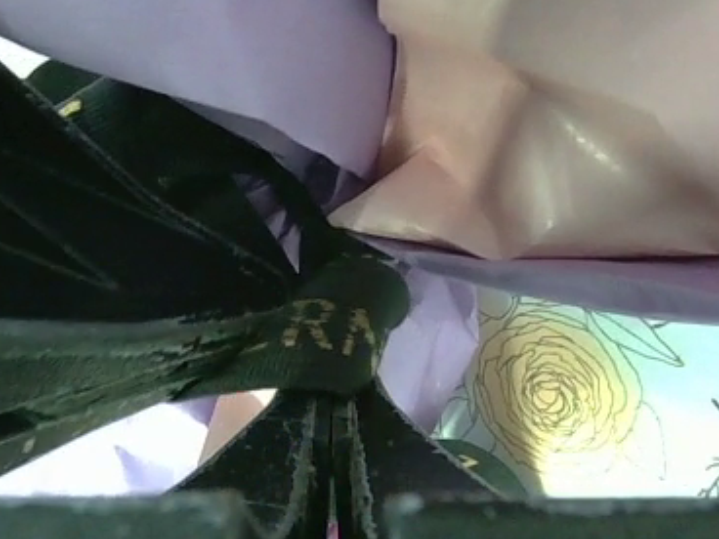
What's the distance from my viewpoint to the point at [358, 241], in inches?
Somewhere near 5.3 inches.
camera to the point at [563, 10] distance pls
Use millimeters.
77 millimeters or so.
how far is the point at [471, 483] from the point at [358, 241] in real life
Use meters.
About 0.060 meters, straight-line.
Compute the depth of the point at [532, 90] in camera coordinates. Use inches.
It's about 3.5 inches away.
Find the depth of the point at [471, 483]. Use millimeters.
About 81 millimeters from the camera.
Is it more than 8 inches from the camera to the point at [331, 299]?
No
